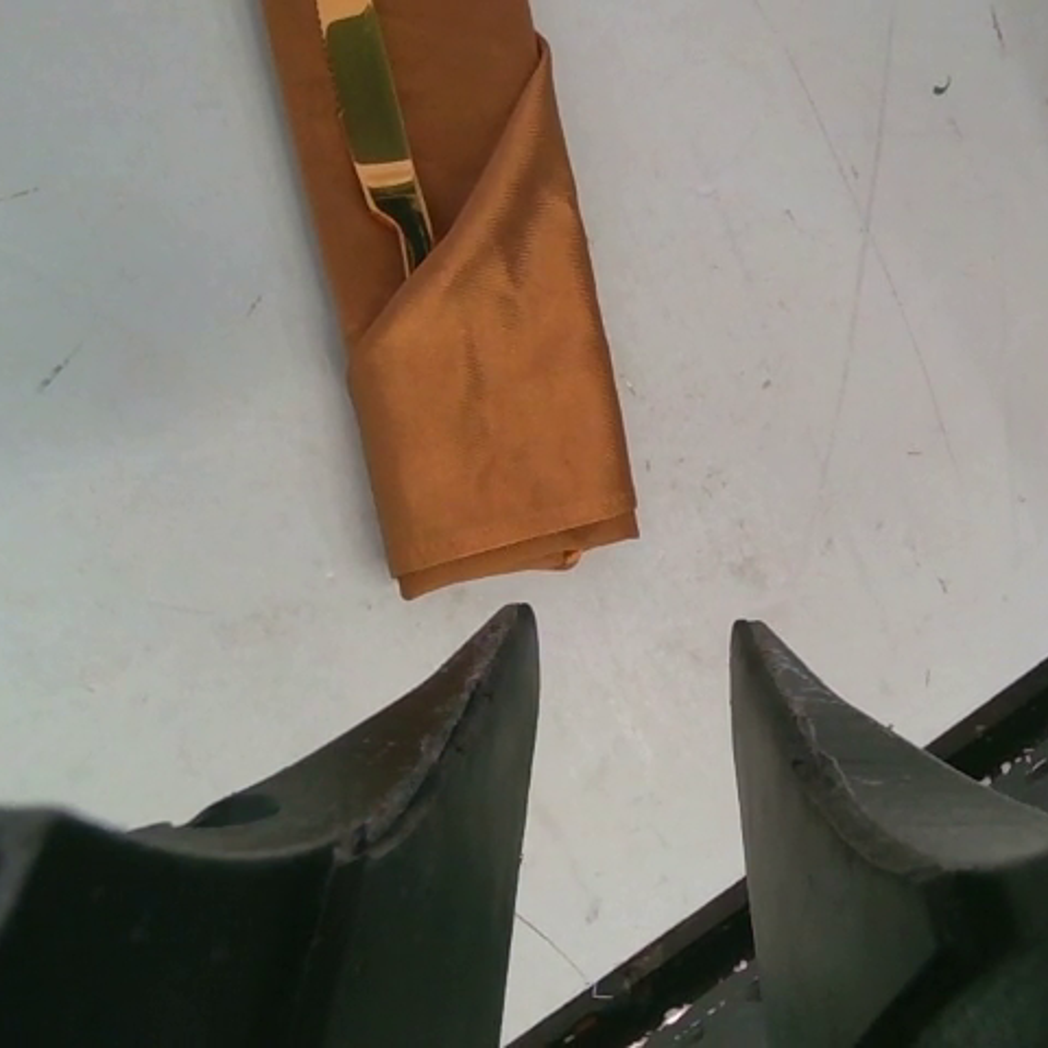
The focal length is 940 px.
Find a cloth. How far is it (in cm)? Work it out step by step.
Location: (481, 370)
Edges: (337, 299), (586, 249)
Apparent span = √((586 − 337)² + (299 − 249)²) = 254 px
Real span ≈ 8.4 cm
Distance from the camera = focal length × real span / apparent span = 940 × 8.4 / 254 = 31.1 cm
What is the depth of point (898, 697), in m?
0.391
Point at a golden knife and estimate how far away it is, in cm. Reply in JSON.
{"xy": [346, 42], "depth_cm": 29.0}
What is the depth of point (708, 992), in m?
0.352
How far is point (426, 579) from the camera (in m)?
0.294
